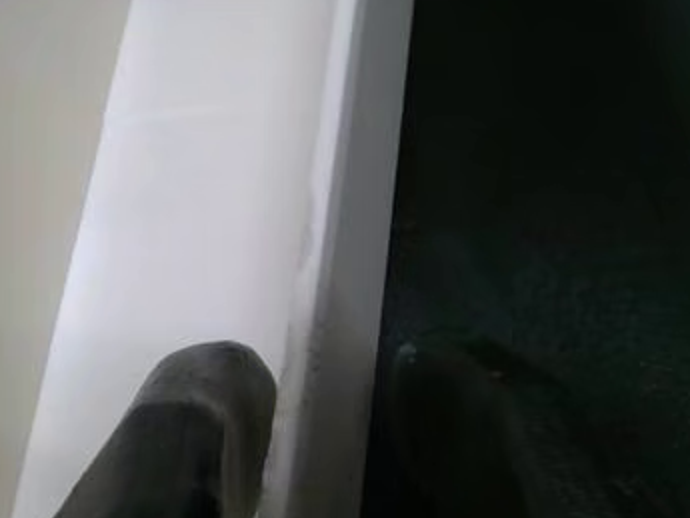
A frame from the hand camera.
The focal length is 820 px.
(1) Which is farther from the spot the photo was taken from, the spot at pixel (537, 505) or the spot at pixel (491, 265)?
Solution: The spot at pixel (491, 265), I'd say.
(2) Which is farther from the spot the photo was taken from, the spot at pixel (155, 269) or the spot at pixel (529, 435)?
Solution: The spot at pixel (155, 269), I'd say.
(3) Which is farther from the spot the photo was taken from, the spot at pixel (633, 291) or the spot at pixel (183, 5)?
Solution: The spot at pixel (183, 5), I'd say.
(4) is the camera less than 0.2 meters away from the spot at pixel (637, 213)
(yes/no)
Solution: Yes
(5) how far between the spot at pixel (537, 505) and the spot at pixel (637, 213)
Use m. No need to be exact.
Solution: Best guess: 0.04 meters.
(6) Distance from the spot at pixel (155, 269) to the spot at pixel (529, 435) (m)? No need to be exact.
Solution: Somewhere around 0.05 meters.
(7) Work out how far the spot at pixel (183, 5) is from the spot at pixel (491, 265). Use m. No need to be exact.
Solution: It comes to 0.08 meters.
